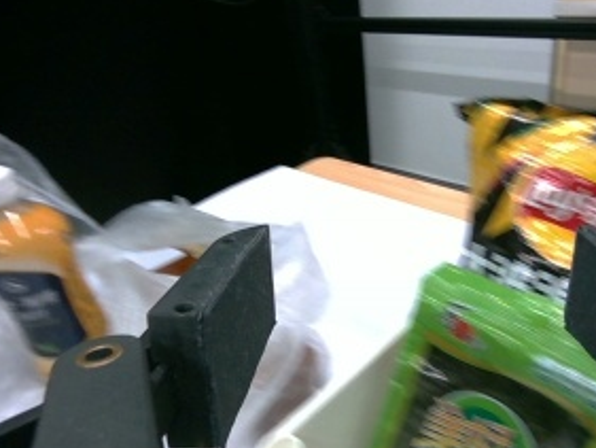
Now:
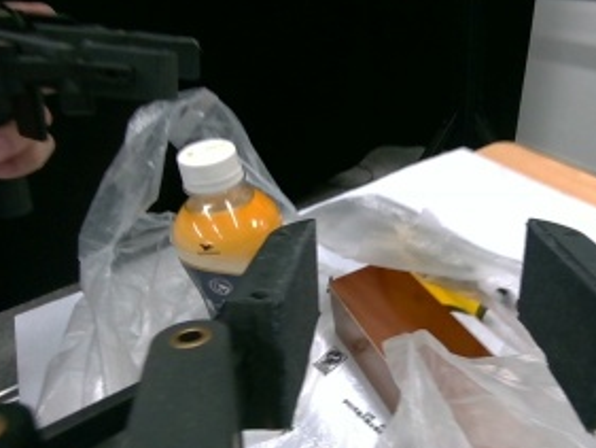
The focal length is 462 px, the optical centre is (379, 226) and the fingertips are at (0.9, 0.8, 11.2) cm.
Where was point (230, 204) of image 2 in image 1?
[10, 216]
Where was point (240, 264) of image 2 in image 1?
[31, 263]
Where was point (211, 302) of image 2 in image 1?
[6, 302]
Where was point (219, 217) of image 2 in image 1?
[0, 227]
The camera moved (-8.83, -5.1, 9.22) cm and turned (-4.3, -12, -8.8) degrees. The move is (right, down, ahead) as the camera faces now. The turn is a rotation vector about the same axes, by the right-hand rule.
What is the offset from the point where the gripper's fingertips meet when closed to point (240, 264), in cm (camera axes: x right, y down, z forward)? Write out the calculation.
Match in image 1: (31, 263)
Lens distortion: small
Without the rotation = (31, 263) rotated by (4.3, 12, 8.8) degrees = (164, 186)
Parallax in y = 186 - 264 = -78 px
Pixels from centre = 186 - 226 = -40 px
Depth = (focal length * move down - pixels from centre * move ahead) / parallax = (462 * (-5.1) - (-40) * 9.22) / (-78) = (-2356.2 - (-368.8)) / (-78) = -1987.4 / (-78) = 25.5 cm
Right of the camera = (x - centre x) * depth / focal length = (240 - 379) * 25.5 / 462 = -7.7 cm
Down from the camera = (y - centre y) * depth / focal length = (264 - 226) * 25.5 / 462 = 2.1 cm
Offset = (right, down, depth) - fingertips = (-7.7, 2.1, 25.5) - (0.9, 0.8, 11.2) = (-8.6, 1.3, 14.3) cm
Would the fingertips close on that exact spot? no
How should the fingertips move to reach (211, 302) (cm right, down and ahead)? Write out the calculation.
Match in image 1: (6, 302)
Lens distortion: small
Without the rotation = (6, 302) rotated by (4.3, 12, 8.8) degrees = (142, 216)
Parallax in y = 216 - 302 = -86 px
Pixels from centre = 216 - 226 = -10 px
Depth = (focal length * move down - pixels from centre * move ahead) / parallax = (462 * (-5.1) - (-10) * 9.22) / (-86) = (-2356.2 - (-92.2)) / (-86) = -2264 / (-86) = 26.3 cm
Right of the camera = (x - centre x) * depth / focal length = (211 - 379) * 26.3 / 462 = -9.6 cm
Down from the camera = (y - centre y) * depth / focal length = (302 - 226) * 26.3 / 462 = 4.3 cm
Offset = (right, down, depth) - fingertips = (-9.6, 4.3, 26.3) - (0.9, 0.8, 11.2) = (-10.5, 3.5, 15.1) cm
Would the fingertips close on that exact spot? no
